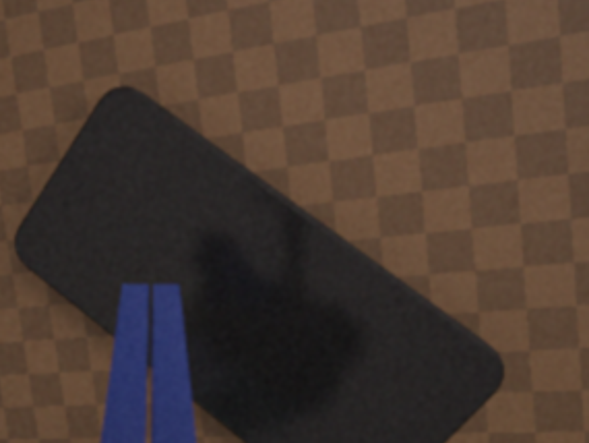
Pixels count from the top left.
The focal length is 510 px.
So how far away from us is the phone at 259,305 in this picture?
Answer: About 15.7 cm.
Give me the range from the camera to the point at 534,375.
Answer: About 17.0 cm.
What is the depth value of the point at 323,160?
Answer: About 16.2 cm.
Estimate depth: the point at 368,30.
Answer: About 16.0 cm.
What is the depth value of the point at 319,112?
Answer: About 16.1 cm.
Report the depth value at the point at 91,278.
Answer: About 15.4 cm.
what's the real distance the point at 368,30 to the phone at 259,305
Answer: About 8.7 cm.
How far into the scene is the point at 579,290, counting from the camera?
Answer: About 16.8 cm.
